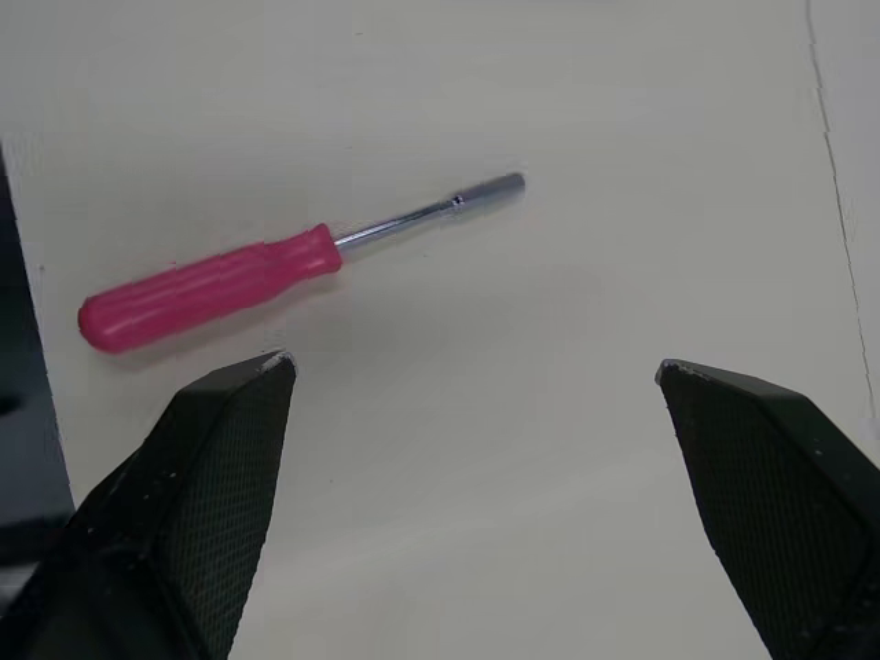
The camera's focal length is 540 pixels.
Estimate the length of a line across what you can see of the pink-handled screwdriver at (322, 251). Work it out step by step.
Physical size ~ 16.5 cm
Edges: (81, 332), (525, 184)
Apparent size = sqrt((525 - 81)**2 + (332 - 184)**2) = 468 px
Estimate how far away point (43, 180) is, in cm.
17.4
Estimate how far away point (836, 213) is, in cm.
28.5
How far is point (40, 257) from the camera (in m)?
0.173
